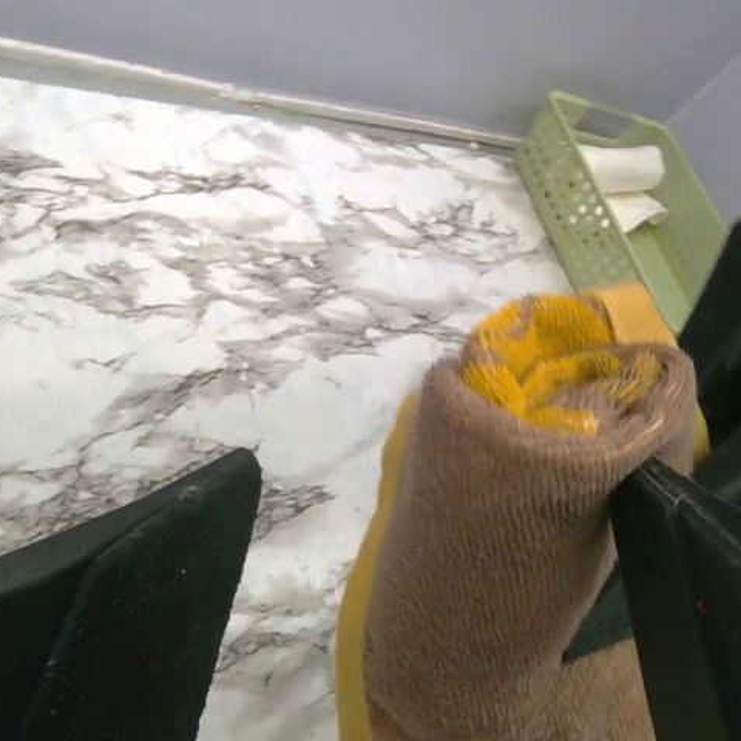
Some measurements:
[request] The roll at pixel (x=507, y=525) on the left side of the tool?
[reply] No
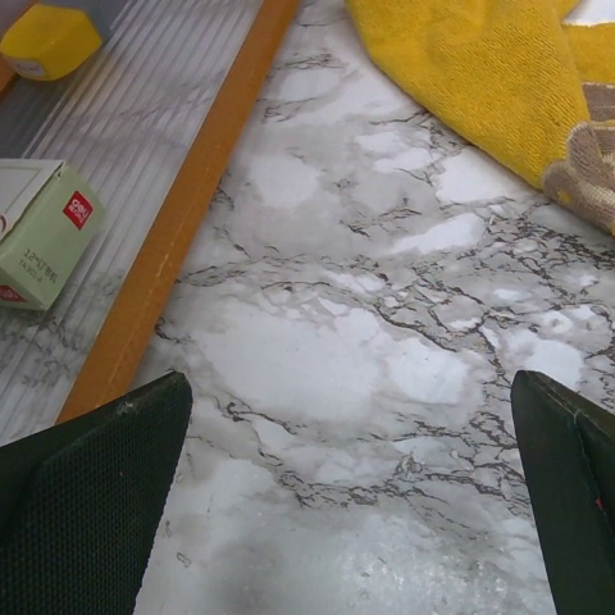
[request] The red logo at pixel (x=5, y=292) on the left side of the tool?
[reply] Yes
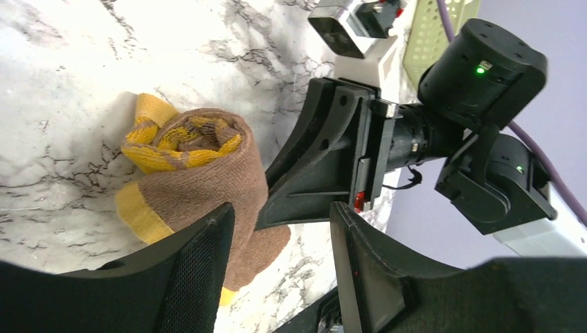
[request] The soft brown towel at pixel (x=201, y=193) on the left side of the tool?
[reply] Yes
